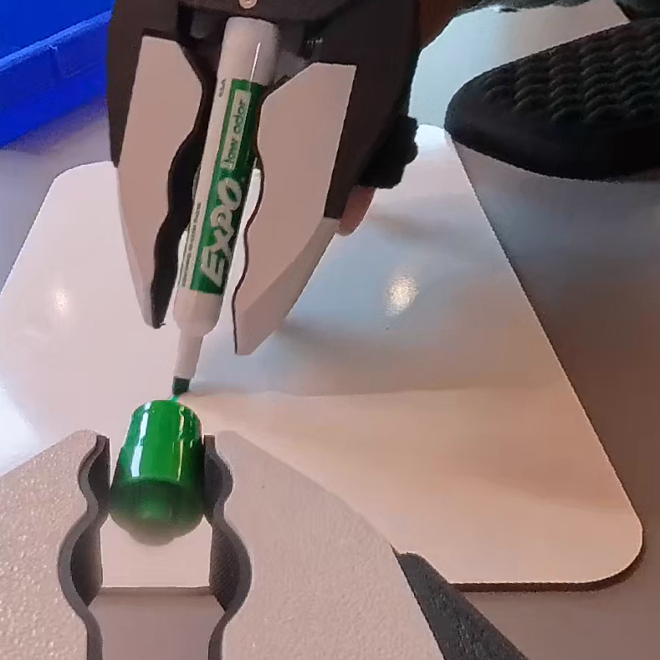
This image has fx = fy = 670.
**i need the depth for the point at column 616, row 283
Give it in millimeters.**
Close to 315 mm.

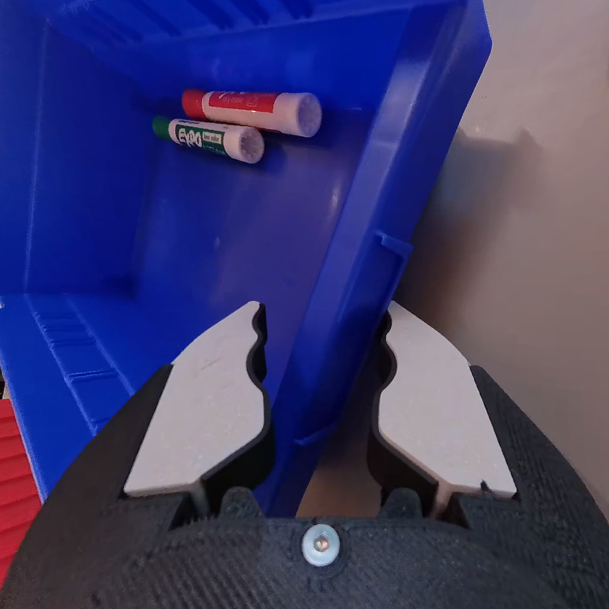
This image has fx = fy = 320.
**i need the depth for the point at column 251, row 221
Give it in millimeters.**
Close to 208 mm.

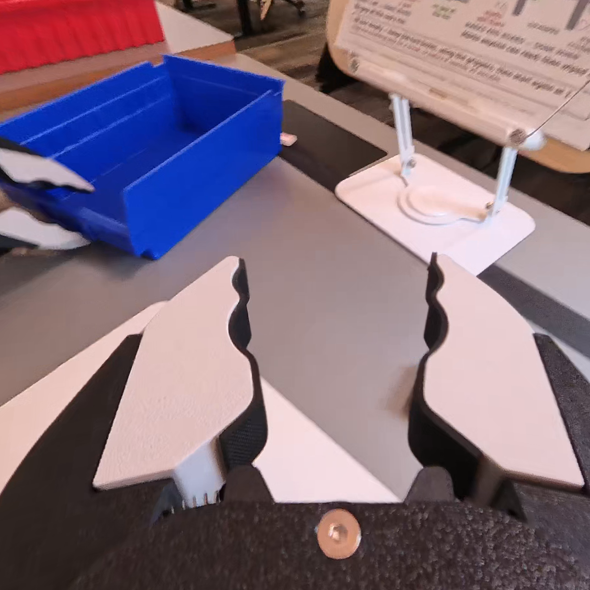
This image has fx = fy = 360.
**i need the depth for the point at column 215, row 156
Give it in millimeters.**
Close to 424 mm.

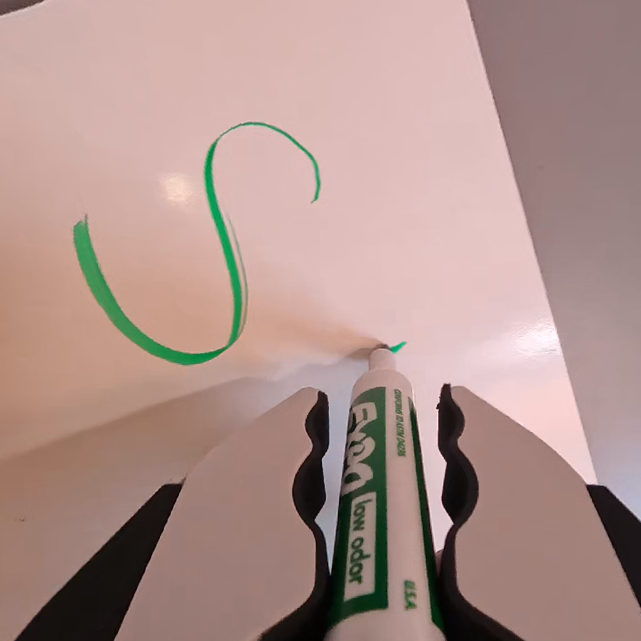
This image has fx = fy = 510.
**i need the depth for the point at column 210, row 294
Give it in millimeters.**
Close to 159 mm.

